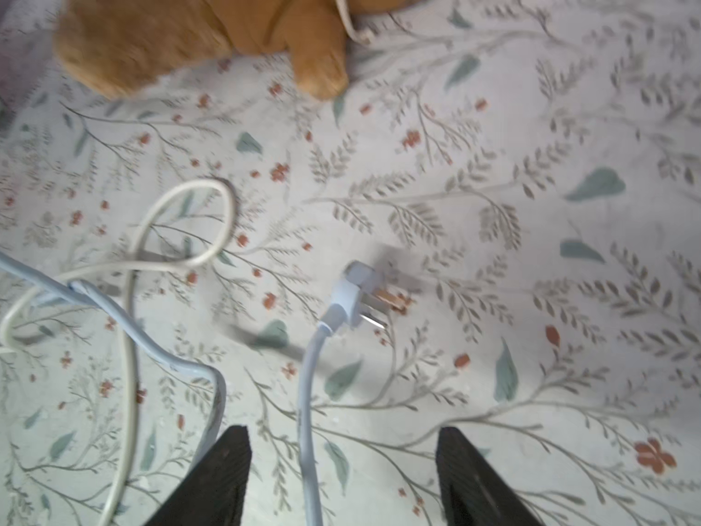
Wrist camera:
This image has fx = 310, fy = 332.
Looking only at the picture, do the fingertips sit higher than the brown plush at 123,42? No.
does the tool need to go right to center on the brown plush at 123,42 No.
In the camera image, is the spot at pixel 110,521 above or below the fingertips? The spot at pixel 110,521 appears below the fingertips in the camera image.
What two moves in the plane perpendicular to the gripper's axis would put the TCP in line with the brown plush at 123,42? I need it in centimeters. Shift 15.9 centimeters to the left and 12.5 centimeters up.
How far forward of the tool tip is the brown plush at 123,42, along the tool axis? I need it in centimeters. Something like 20.2 centimeters.
